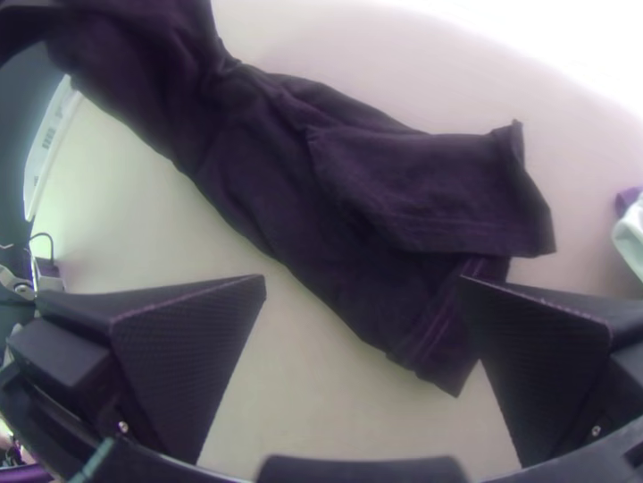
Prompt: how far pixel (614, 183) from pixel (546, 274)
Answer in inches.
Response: Approximately 4.9 in.

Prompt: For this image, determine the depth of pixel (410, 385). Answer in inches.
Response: Its depth is about 9.6 in.

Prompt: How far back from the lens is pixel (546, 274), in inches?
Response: The depth is 8.4 in.

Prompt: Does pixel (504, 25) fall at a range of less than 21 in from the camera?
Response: yes

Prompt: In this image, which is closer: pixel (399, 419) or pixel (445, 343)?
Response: The closer one is pixel (445, 343).

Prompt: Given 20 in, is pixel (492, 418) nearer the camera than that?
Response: yes

